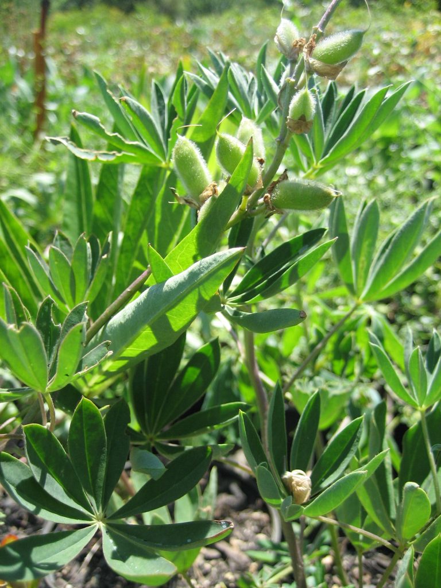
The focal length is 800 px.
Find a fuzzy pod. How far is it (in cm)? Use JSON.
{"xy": [301, 196], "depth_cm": 26.8}
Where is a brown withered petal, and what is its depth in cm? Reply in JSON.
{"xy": [324, 68], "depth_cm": 26.7}
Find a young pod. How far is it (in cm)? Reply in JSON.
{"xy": [191, 168], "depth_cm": 27.9}
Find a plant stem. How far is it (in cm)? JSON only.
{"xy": [256, 385], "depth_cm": 32.7}
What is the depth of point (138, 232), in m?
0.371
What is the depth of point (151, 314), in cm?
26.0
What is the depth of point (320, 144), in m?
0.334
